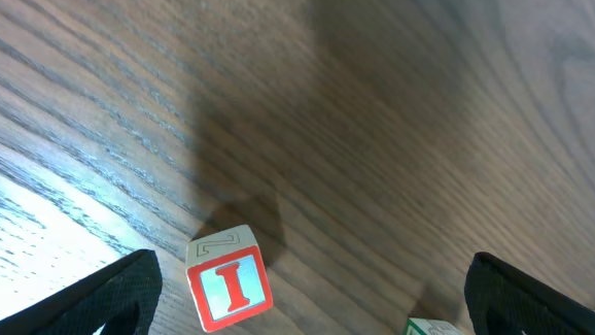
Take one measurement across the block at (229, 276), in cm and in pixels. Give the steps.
True size ≈ 3.0 cm
Opposite edges: (190, 289), (264, 266)
Apparent size = √((264 − 190)² + (289 − 266)²) = 77 px
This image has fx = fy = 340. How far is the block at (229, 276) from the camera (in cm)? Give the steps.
Depth = focal length × true size ÷ apparent size = 340 × 3.0 ÷ 77 = 13.2 cm
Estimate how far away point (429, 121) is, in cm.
20.0
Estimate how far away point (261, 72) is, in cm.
16.5
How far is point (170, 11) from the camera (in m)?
0.150
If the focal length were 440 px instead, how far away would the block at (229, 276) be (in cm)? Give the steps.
Depth = focal length × true size ÷ apparent size = 440 × 3.0 ÷ 77 = 17.1 cm
